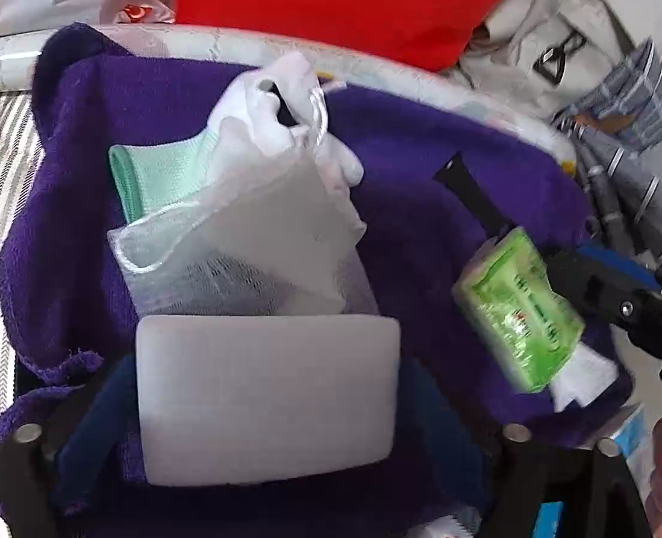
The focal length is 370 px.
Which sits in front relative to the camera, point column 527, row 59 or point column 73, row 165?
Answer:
point column 73, row 165
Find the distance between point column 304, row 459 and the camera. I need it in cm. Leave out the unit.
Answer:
10.0
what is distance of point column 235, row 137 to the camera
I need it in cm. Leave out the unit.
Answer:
13.4
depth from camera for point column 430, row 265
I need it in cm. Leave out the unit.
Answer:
20.1
